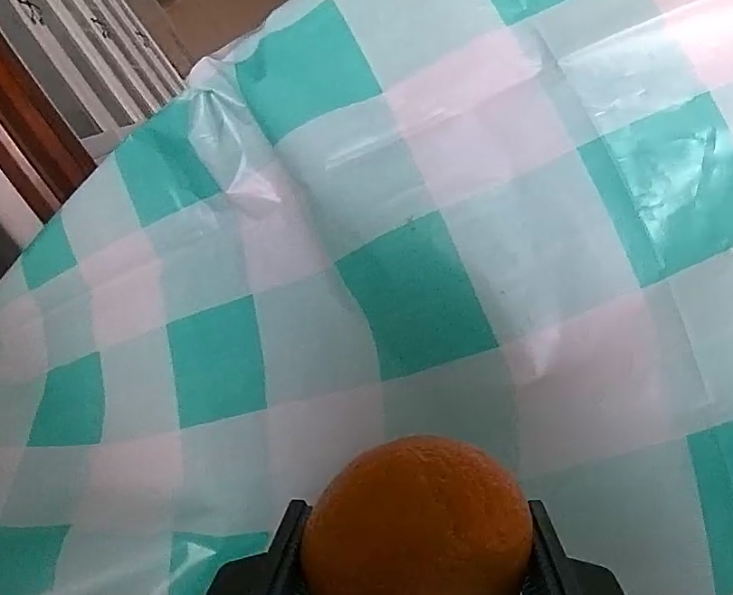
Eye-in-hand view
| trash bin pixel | No trash bin visible. |
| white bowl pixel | No white bowl visible. |
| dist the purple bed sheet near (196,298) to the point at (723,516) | Not visible. |
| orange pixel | (417,546) |
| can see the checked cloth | Yes. |
